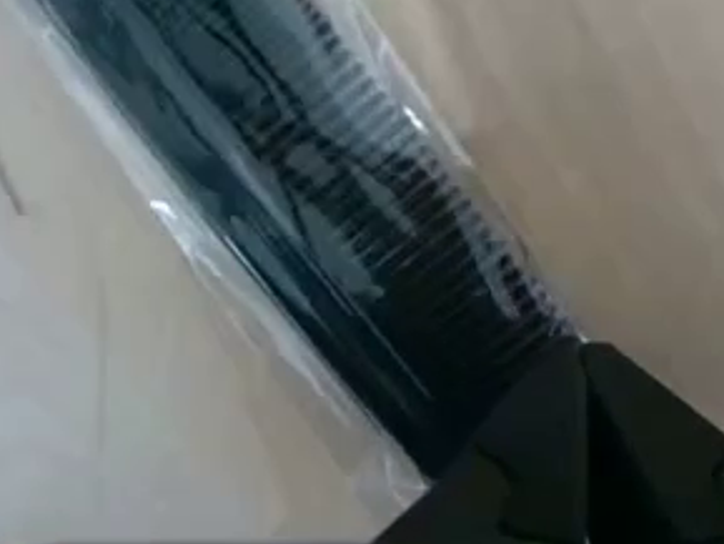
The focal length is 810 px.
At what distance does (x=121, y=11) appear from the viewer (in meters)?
0.106

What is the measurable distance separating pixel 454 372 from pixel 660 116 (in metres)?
0.041

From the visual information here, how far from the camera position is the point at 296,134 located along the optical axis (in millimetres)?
103

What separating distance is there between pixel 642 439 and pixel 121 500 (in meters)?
0.075

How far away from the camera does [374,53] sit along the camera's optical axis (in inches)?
3.93

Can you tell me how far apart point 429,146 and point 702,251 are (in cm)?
3.6

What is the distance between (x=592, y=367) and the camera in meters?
0.094

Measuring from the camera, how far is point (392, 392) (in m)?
0.106

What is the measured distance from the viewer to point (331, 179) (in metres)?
0.103

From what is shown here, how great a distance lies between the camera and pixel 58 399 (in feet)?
0.389

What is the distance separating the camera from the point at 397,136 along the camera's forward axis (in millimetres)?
100

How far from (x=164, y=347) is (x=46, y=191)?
0.083 feet

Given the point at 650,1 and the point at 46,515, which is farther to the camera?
the point at 46,515

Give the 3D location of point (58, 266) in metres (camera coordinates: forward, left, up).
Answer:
(0.115, 0.039, 0.001)

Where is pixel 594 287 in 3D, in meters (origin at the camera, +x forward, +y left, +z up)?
(0.098, -0.029, -0.002)

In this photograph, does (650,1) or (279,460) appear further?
(279,460)

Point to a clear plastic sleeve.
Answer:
[251, 171]
